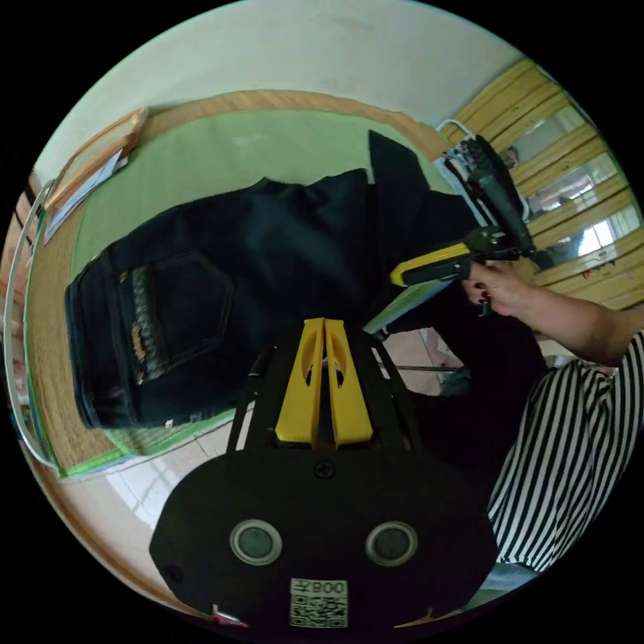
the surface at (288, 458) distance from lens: 2 inches.
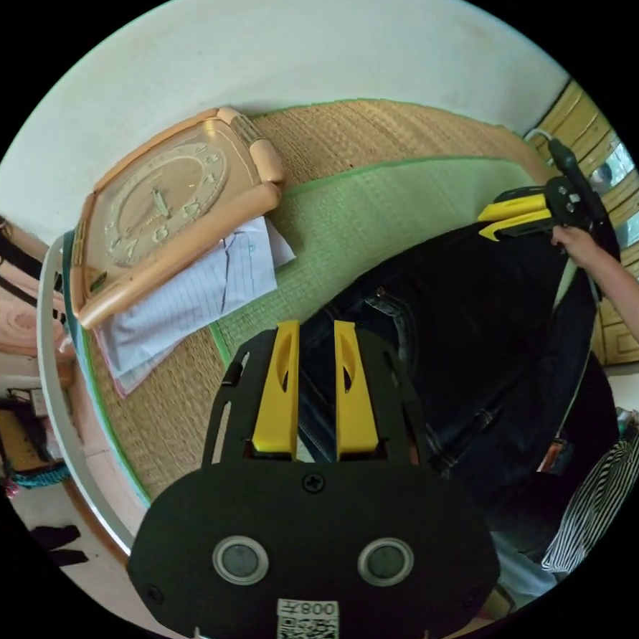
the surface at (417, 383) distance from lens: 11 inches.
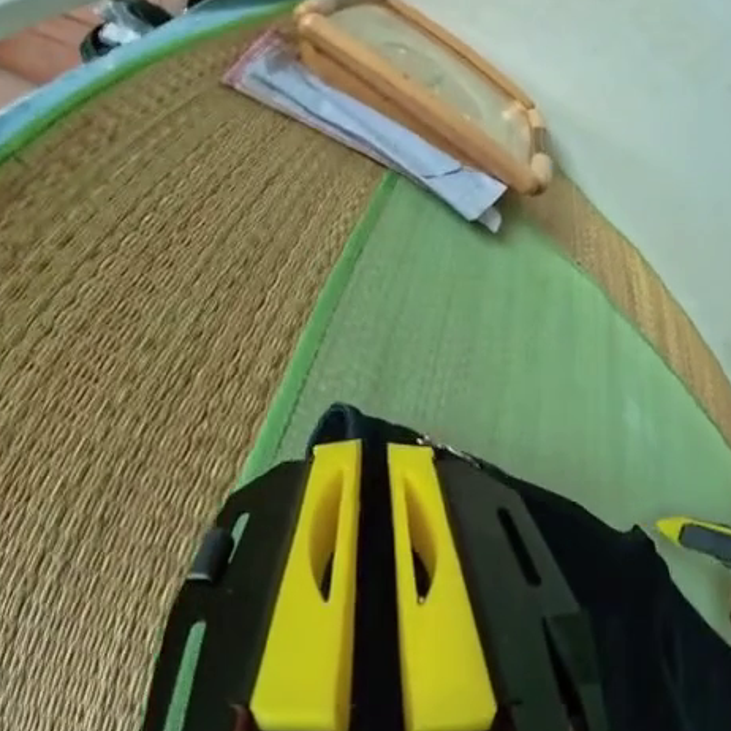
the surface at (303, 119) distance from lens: 21 inches.
